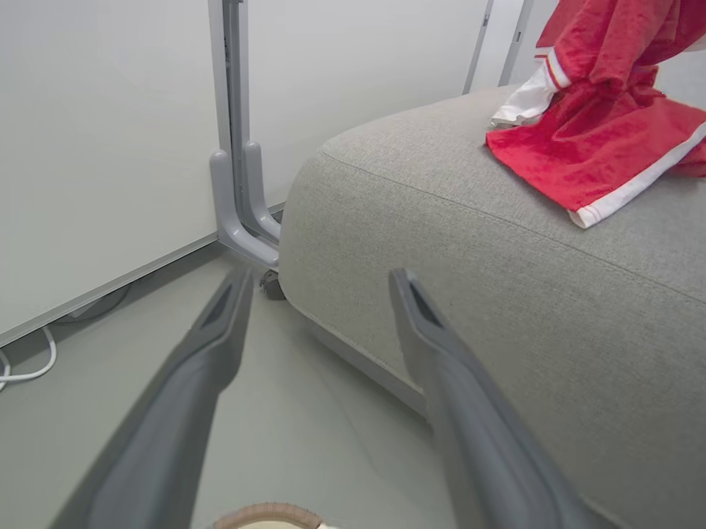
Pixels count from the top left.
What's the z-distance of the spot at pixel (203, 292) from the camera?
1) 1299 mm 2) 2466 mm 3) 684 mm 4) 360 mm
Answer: 3
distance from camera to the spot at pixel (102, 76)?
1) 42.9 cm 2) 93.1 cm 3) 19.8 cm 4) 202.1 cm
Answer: 1
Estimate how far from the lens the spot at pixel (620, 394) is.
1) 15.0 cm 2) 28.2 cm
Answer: 2
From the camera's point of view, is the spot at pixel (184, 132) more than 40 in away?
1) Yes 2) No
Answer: 2
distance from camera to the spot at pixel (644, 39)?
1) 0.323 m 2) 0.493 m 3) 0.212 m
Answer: 1
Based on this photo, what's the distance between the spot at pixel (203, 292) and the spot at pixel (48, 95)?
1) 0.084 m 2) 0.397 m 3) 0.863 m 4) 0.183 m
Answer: 2
